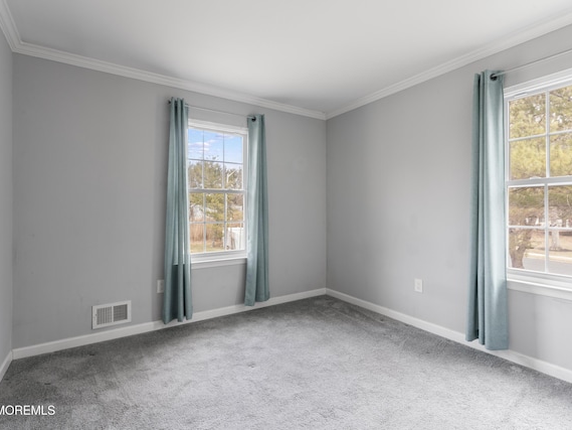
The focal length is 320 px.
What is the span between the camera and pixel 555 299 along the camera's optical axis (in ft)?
7.84

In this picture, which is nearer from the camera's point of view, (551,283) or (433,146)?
(551,283)

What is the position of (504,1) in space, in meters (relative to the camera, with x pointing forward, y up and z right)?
(2.14, 1.40, 1.43)

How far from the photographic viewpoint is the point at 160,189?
3.20 meters

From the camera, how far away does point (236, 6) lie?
215cm

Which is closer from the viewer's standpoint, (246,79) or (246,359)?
(246,359)

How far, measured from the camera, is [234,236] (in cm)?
385

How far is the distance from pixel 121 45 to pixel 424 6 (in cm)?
234

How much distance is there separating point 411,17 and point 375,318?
112 inches

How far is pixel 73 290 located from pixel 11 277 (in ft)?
1.50

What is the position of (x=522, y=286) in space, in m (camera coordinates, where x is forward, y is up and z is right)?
(2.55, -0.56, 1.85)

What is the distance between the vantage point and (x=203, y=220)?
3.59m

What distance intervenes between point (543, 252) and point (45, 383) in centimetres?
384

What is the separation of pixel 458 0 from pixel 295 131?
2.37 m

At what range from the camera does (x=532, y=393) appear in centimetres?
217

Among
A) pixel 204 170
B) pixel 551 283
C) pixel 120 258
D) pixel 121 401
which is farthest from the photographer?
pixel 204 170

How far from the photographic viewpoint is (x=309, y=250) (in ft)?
14.5

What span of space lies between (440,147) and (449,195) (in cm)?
48

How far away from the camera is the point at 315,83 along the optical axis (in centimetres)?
344

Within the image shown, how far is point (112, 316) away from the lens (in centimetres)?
294

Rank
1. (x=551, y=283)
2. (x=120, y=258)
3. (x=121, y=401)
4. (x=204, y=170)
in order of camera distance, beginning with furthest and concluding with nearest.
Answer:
(x=204, y=170), (x=120, y=258), (x=551, y=283), (x=121, y=401)

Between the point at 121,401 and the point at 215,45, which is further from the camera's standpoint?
the point at 215,45

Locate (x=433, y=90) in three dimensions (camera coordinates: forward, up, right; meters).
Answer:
(3.17, 1.22, 1.45)
